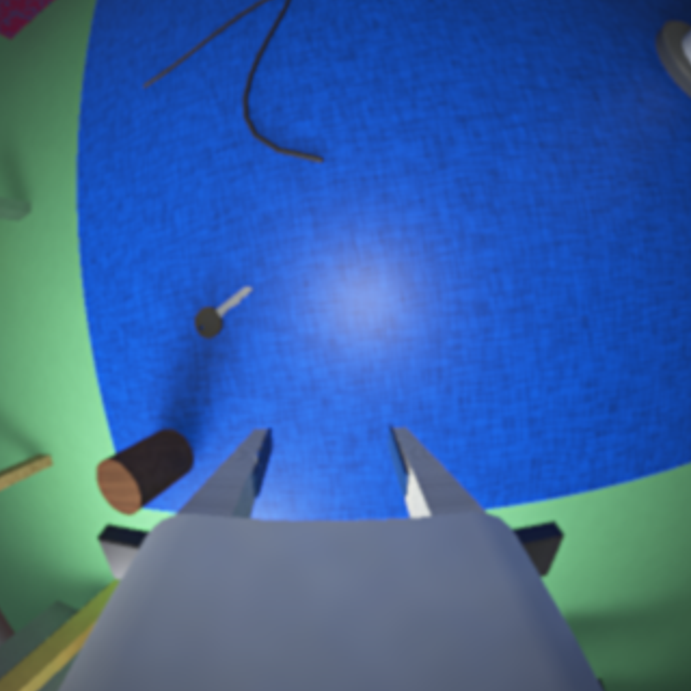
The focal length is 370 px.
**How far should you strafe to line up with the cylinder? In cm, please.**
13.7 cm to the left

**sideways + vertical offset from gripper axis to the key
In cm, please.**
8.9 cm to the left and 1.6 cm up

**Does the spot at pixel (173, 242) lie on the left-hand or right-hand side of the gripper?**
left

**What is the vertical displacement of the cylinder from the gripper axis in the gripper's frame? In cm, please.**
8.9 cm down

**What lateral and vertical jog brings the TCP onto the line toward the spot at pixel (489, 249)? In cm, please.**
10.9 cm to the right and 6.9 cm up

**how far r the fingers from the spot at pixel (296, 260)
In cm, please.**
~17.3 cm

